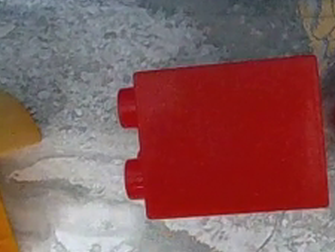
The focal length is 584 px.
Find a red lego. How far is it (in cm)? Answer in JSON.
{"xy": [225, 133], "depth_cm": 12.1}
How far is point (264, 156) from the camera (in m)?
0.12
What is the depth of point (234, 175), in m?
0.12
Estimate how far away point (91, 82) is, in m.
0.15
